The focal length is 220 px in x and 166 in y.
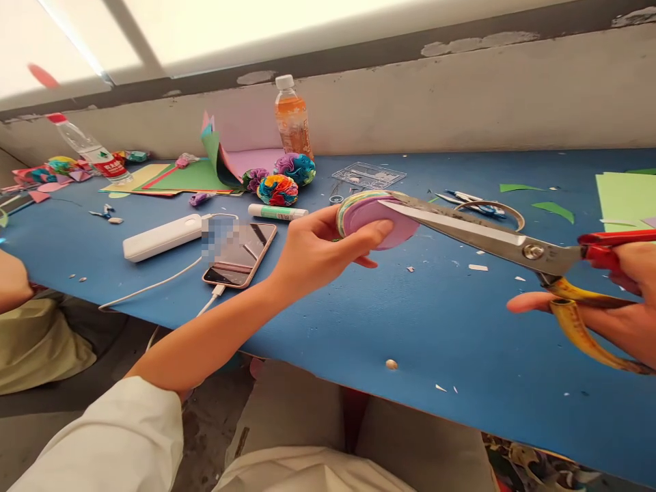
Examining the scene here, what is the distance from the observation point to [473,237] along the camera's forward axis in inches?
6.00

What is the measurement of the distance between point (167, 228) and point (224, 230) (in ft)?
0.349

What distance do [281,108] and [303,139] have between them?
0.265 feet

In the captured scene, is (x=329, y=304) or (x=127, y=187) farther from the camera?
(x=127, y=187)

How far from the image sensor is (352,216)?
0.502ft

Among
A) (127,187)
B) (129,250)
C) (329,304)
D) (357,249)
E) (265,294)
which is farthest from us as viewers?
(127,187)

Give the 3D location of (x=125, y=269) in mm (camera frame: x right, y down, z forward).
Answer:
(-355, 56, 328)

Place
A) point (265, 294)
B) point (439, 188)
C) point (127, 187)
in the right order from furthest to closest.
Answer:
point (127, 187), point (439, 188), point (265, 294)

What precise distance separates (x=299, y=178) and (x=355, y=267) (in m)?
0.260

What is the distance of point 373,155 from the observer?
1.840ft

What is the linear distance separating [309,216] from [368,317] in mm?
180

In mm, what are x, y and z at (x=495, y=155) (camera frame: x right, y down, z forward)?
(351, -256, 529)

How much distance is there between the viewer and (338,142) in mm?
559

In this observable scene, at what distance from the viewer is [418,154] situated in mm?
544

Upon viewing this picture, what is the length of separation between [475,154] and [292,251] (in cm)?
56.9

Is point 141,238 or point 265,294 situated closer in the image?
point 265,294

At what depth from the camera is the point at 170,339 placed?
0.627 ft

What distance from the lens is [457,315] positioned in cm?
26.9

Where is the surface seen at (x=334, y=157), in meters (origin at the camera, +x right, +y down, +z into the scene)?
(0.015, -0.303, 0.572)

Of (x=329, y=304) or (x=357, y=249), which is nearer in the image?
(x=357, y=249)

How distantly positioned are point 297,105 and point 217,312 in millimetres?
472

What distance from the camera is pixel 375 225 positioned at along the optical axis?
0.489ft

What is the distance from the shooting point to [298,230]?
17.0cm
